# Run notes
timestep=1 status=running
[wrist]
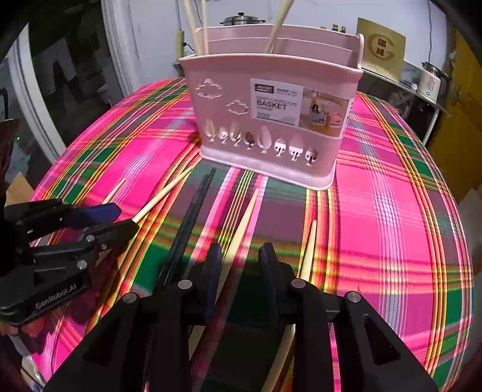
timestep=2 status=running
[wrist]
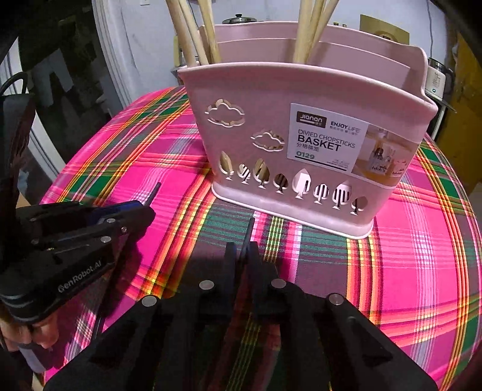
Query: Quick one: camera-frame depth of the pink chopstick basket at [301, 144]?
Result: 9.1 cm
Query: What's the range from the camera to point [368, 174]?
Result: 8.3 cm
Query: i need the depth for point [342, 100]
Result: 6.2 cm
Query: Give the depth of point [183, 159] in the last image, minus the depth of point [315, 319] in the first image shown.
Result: 15.1 cm
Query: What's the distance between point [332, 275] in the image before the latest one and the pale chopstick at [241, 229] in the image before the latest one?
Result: 7.6 cm
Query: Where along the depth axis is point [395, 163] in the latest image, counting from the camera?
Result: 6.8 cm
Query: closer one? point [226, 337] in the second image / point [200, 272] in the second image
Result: point [226, 337] in the second image
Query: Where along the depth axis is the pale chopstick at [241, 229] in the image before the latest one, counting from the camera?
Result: 14.0 cm
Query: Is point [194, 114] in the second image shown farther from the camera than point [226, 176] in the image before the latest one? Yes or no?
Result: no
